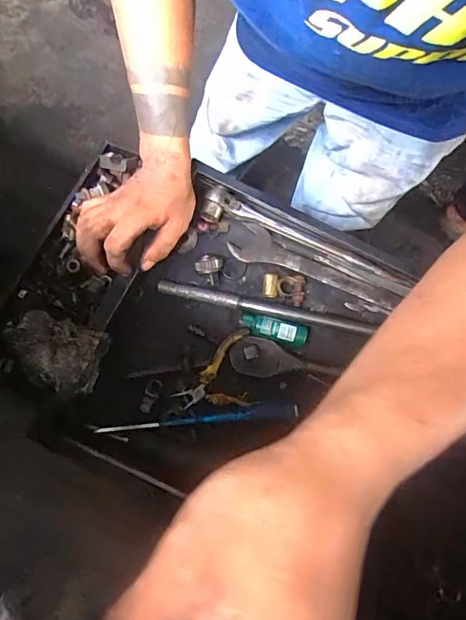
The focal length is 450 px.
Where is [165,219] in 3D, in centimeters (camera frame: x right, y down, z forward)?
(-6.9, -9.3, 46.1)

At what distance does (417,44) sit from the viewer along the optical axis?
0.899 feet

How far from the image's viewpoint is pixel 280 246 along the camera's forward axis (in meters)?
0.530

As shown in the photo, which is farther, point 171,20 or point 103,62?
point 103,62

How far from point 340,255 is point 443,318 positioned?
1.023 ft

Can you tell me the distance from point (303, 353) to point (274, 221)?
15.8cm

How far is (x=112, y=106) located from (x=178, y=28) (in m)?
1.004

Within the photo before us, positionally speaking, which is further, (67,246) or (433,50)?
(67,246)

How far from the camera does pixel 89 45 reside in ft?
4.298

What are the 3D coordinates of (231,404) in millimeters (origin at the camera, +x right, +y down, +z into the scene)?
(-1, 101, 479)

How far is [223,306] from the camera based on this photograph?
50.3cm

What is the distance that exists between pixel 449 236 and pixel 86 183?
0.975m

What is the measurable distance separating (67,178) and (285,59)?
0.825 m

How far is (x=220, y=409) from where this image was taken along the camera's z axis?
0.478 metres

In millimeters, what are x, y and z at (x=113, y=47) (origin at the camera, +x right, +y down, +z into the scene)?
(-350, -774, 1322)

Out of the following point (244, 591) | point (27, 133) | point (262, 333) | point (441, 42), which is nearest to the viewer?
point (244, 591)

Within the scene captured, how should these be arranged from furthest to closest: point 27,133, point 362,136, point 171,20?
1. point 27,133
2. point 362,136
3. point 171,20

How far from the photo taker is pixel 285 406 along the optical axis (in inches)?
19.18

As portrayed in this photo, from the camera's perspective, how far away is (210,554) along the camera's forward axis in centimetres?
13.8

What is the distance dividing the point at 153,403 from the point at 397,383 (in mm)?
347

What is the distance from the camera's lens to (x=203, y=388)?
0.486 m

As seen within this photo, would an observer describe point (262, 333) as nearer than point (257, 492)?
No

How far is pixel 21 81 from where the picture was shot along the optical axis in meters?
1.299
